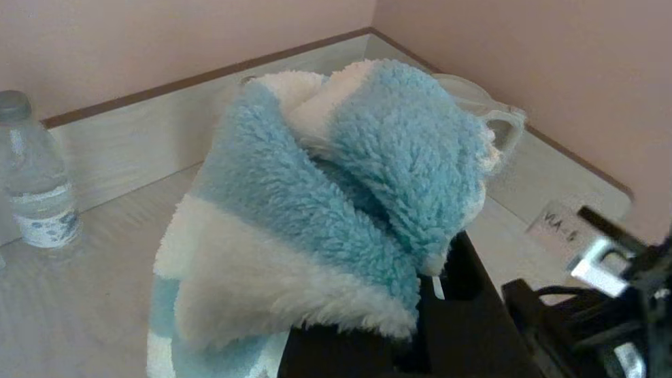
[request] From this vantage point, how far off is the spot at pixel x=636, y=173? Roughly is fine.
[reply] 25in.
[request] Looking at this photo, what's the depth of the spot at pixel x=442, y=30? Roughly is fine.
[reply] 30in.
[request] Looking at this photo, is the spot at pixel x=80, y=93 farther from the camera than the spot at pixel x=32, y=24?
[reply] Yes.
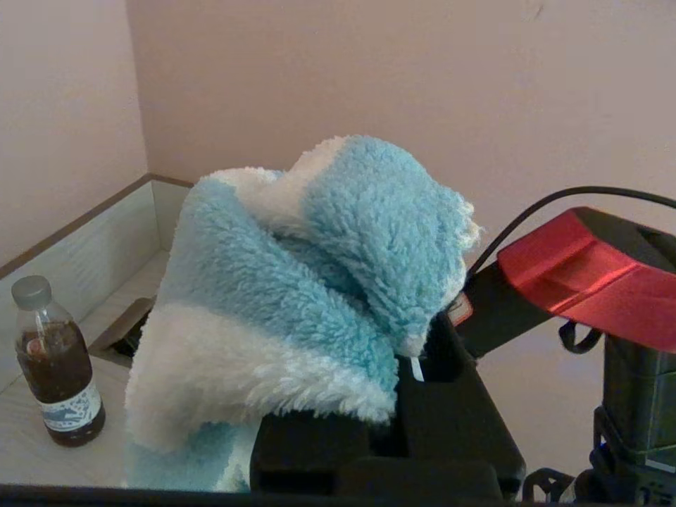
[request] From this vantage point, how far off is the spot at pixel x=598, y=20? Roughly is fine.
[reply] 21in.
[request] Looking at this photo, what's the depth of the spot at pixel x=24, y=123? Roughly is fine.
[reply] 22in.
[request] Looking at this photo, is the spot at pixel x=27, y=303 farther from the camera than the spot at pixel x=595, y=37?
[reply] No.
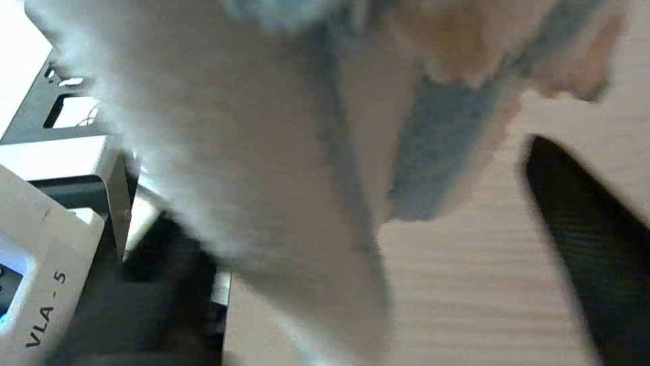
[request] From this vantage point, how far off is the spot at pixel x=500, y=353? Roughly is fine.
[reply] 9in.
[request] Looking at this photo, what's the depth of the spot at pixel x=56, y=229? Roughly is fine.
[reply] 15in.
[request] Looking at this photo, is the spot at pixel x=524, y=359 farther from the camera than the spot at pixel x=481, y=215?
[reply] No.
